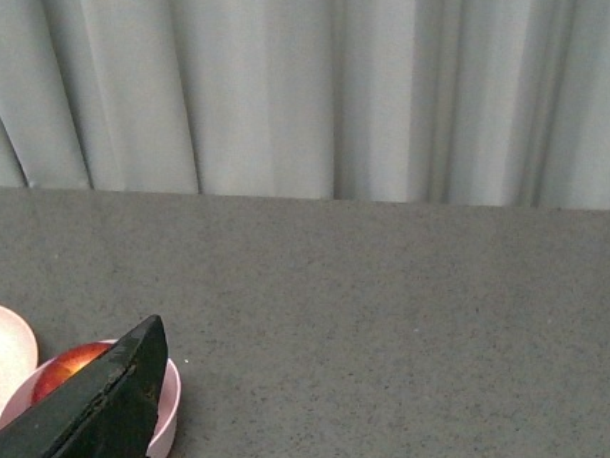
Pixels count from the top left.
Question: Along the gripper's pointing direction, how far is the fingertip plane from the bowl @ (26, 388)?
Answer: ~8.0 inches.

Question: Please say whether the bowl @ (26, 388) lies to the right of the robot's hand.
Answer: No.

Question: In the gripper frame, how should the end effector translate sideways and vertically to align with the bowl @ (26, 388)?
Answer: 9.2 inches to the left / 9.7 inches down.

